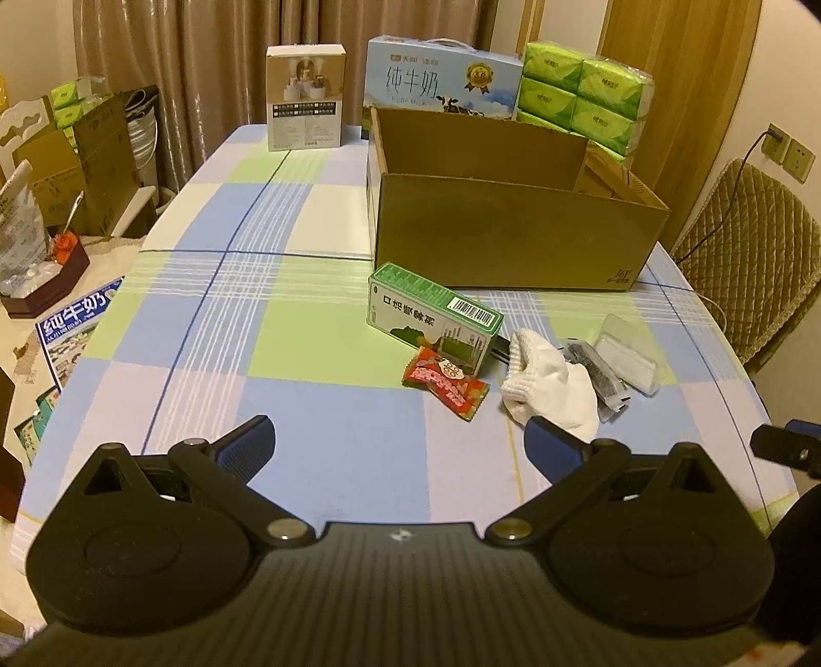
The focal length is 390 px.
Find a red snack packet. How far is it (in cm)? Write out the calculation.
Position in the image: (445, 383)
Edge pixels: (410, 362), (481, 404)
Size in the image = sqrt((481 - 410)^2 + (404 - 362)^2) = 82 px
True size: about 6.8 cm
Depth = focal length * true size / size in the image = 390 * 6.8 / 82 = 32.3 cm
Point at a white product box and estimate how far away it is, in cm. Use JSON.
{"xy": [306, 98], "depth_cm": 54.9}
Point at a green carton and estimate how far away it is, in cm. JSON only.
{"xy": [431, 318], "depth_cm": 31.1}
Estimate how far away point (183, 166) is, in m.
1.407
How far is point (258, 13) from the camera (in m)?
1.020
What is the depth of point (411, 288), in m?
0.318
